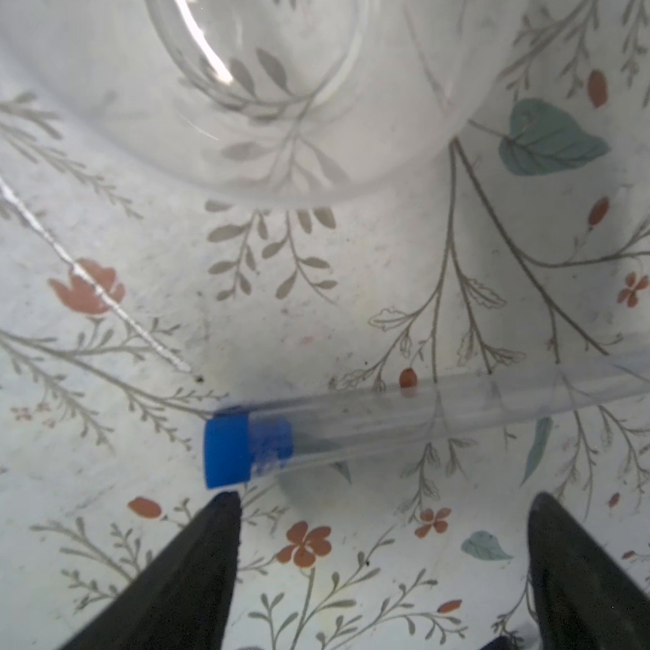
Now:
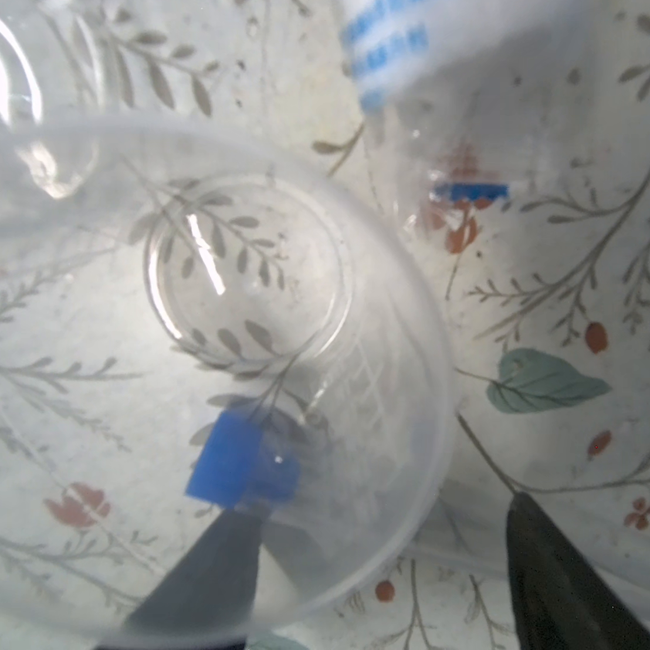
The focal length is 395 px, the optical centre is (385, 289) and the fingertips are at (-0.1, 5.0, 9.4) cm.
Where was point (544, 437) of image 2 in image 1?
[550, 203]
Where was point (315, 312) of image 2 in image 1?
[330, 43]
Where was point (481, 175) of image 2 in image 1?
out of view
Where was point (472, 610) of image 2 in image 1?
[488, 400]
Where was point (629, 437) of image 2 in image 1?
[624, 205]
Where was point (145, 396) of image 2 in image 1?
[153, 145]
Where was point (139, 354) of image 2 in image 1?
[142, 87]
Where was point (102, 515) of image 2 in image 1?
[117, 300]
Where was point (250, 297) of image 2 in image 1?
[261, 17]
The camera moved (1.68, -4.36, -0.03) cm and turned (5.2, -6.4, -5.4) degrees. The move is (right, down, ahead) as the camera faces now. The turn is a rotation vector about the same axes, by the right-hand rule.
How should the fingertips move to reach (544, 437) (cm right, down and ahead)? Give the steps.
Same point in image 1: (550, 203)
Lens distortion: small, but non-square pixels can throw off triangulation
Depth ≈ 10.3 cm
Right of the camera ≈ 4.2 cm
Down from the camera ≈ 3.6 cm
Offset = (right, down, depth) − fingertips = (4.2, 3.6, 10.3) − (-0.1, 5.0, 9.4) = (4.3, -1.4, 0.9) cm
Between the fingers? maybe
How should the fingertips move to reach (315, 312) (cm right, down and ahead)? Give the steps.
Same point in image 1: (330, 43)
Lens distortion: small
Corrected for the turn = (330, 43) rotated by (-5.2, 6.4, 5.4) degrees = (396, 90)
Parallax in y = 90 − 312 = -222 px
Pixels from centre = 90 − 289 = -199 px
Depth = (focal length × move down − pixels from centre × move ahead) ÷ parallax = (395 × (-4.36) − (-199) × (-0.03)) ÷ (-222) = (-1722.2 − 5.97) ÷ (-222) = -1728.17 ÷ (-222) = 7.8 cm
Right of the camera = (x − centre x) × depth ÷ focal length = (315 − 385) × 7.8 ÷ 395 = -1.4 cm
Down from the camera = (y − centre y) × depth ÷ focal length = (312 − 289) × 7.8 ÷ 395 = 0.5 cm
Offset = (right, down, depth) − fingertips = (-1.4, 0.5, 7.8) − (-0.1, 5.0, 9.4) = (-1.3, -4.5, -1.6) cm
Between the fingers? no
